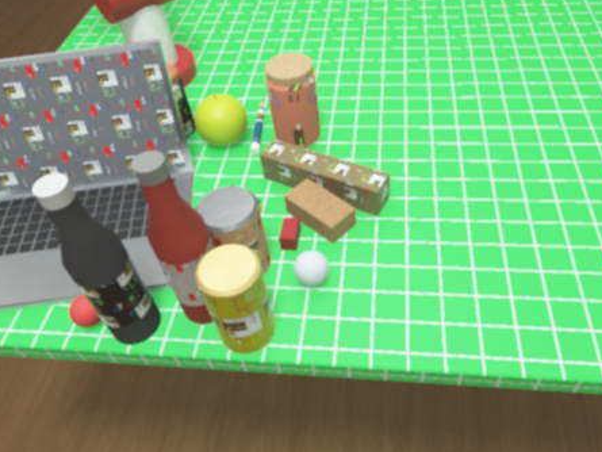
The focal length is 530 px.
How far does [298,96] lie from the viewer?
0.755 m

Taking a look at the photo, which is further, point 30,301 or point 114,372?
point 114,372

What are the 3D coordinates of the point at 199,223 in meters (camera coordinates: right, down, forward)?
(-0.103, -0.002, 0.539)

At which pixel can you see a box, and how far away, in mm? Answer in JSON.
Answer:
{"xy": [321, 210], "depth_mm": 691}

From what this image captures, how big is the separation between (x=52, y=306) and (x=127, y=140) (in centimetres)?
25.4

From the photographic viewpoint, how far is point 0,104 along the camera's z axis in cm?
73.2

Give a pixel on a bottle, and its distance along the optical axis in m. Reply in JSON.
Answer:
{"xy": [99, 264], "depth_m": 0.520}

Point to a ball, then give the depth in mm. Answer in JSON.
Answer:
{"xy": [311, 268], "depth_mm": 622}

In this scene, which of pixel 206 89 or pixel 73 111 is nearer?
pixel 73 111

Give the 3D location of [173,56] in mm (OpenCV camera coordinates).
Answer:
(-232, -310, 970)

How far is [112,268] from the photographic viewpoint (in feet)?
1.746

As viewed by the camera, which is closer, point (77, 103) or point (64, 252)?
point (64, 252)

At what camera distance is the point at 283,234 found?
68.1cm

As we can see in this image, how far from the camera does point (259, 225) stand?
24.14 inches

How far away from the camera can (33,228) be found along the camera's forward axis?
753 mm

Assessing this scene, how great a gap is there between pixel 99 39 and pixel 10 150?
47.3 cm

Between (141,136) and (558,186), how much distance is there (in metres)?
0.595

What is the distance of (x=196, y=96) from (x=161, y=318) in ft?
1.541

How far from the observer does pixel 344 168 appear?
0.720 meters

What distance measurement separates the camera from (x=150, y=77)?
28.47 inches
